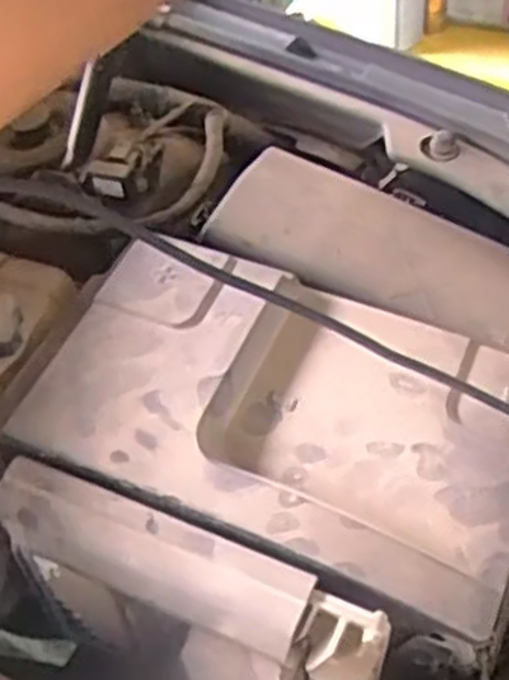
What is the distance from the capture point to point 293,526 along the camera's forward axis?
20.40 inches

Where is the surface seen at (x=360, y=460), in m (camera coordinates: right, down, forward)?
(0.068, 0.077, 0.563)

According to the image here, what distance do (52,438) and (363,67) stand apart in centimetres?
46.2

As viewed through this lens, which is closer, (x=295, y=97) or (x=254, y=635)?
(x=254, y=635)

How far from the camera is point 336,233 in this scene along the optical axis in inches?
27.46

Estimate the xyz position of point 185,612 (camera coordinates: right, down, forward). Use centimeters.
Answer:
(-4.0, 15.7, 51.0)

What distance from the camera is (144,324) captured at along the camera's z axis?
24.16 inches

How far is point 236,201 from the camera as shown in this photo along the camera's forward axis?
70.0cm

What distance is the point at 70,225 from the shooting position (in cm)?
69.7

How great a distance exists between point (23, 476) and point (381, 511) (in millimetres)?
221

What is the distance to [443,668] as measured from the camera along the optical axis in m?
0.557

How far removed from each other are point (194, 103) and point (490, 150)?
0.258 m

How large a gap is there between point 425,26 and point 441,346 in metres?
1.463

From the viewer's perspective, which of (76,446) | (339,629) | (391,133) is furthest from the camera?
(391,133)

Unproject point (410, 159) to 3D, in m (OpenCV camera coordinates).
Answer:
(0.130, -0.150, 0.738)

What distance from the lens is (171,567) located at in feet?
1.695

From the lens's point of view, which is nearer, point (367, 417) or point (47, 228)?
point (367, 417)

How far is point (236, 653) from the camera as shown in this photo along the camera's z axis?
0.506 m

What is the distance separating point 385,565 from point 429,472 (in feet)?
0.240

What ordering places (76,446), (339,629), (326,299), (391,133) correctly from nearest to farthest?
1. (339,629)
2. (76,446)
3. (326,299)
4. (391,133)

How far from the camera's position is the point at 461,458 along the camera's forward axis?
1.844 feet

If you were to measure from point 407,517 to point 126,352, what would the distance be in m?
0.214
